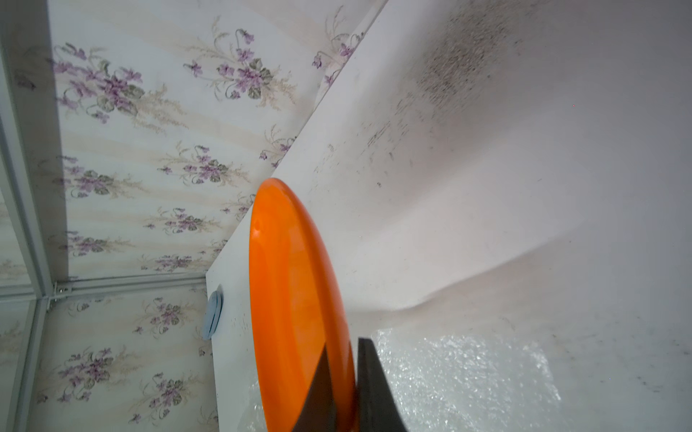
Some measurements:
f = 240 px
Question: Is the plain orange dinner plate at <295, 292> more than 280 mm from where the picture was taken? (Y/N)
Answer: N

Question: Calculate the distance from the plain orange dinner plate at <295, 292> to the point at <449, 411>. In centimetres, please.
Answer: 21.7 cm

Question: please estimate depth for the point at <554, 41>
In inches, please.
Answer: 8.4 in

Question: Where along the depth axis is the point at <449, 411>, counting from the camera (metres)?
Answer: 0.249 m

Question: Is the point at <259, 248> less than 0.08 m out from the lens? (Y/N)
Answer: N

